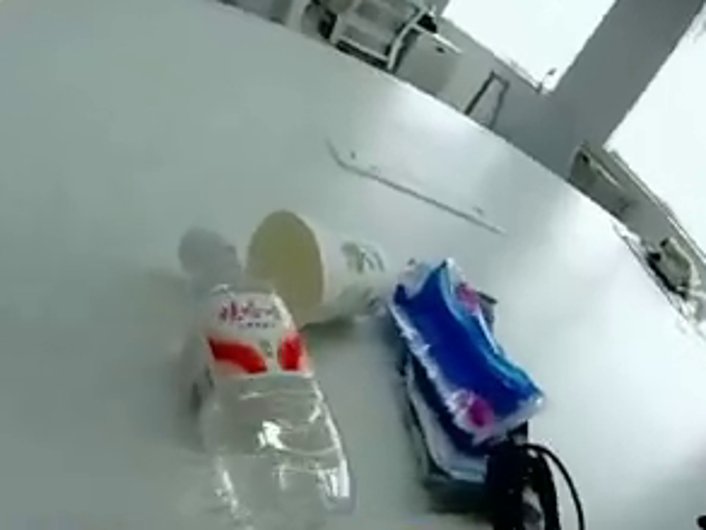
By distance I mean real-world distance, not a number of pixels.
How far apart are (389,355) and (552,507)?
164 millimetres

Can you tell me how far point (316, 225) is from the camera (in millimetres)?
302

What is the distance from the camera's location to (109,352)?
231 millimetres

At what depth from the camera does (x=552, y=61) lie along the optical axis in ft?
10.966

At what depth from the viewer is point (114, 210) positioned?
0.309 meters

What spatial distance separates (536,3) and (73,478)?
4.343 metres

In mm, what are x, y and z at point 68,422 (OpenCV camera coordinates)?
(-124, 69, 191)

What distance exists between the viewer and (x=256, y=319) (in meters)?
0.228

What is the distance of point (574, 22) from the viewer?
320.5cm

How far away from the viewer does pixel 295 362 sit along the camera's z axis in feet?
0.727

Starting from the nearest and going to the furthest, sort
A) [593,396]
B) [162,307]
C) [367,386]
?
[162,307], [367,386], [593,396]

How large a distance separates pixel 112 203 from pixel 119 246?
1.72 inches

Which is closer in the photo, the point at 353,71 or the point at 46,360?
the point at 46,360

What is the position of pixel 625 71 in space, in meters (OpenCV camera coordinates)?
(1.789, -1.257, 2.768)

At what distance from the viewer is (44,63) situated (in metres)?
0.406

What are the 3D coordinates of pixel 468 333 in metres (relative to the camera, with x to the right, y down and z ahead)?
(0.085, 0.048, 0.363)

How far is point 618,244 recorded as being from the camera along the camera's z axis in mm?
1390

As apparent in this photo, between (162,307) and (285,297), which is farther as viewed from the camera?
(285,297)

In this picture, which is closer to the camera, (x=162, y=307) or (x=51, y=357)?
(x=51, y=357)

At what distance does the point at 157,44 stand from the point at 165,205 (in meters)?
0.354

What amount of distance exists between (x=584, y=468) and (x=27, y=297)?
46.0cm

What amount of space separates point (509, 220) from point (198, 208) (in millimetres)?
570

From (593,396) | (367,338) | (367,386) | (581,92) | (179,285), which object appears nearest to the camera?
(179,285)
